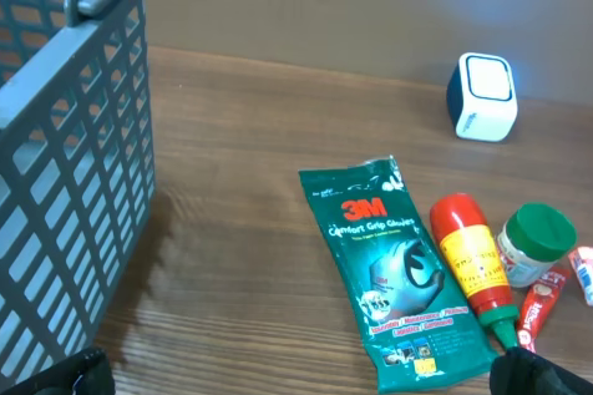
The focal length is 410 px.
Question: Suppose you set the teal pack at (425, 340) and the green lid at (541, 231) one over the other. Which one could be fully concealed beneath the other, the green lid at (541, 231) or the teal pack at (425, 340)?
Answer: The green lid.

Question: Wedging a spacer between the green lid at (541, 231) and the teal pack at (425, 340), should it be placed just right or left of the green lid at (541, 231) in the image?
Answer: Left.

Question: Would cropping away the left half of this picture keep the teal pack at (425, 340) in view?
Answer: Yes.

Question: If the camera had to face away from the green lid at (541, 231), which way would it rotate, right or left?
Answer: Left.

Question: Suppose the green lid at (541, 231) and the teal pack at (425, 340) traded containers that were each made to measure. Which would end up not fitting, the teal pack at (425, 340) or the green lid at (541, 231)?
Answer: The teal pack.

